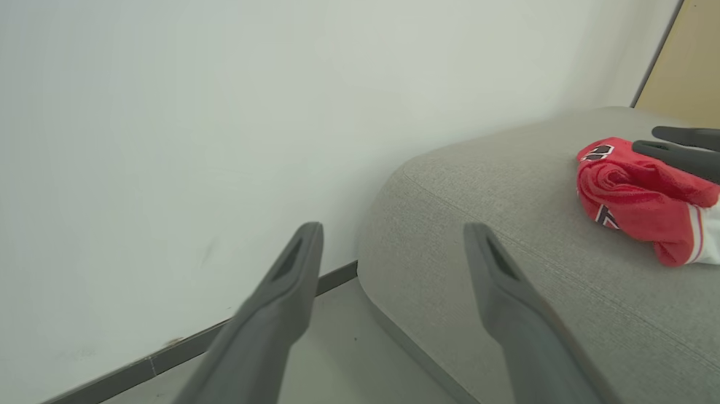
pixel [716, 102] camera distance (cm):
90
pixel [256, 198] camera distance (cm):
52
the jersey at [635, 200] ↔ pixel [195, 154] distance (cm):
47
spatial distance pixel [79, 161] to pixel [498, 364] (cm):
48
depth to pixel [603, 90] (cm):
112
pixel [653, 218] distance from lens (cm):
30
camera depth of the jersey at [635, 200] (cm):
31
